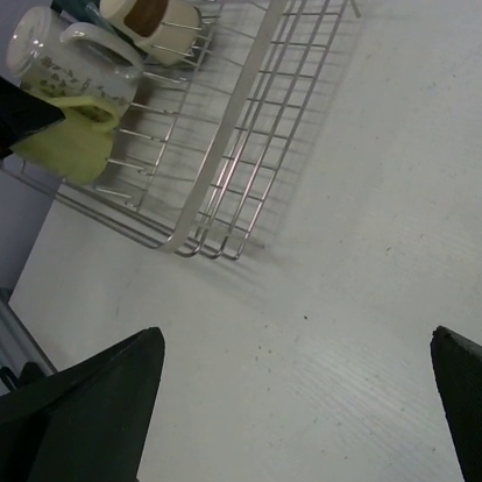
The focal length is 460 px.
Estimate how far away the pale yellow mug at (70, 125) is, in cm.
54.6
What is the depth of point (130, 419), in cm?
12.0
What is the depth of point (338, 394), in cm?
34.9
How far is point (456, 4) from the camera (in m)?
0.36
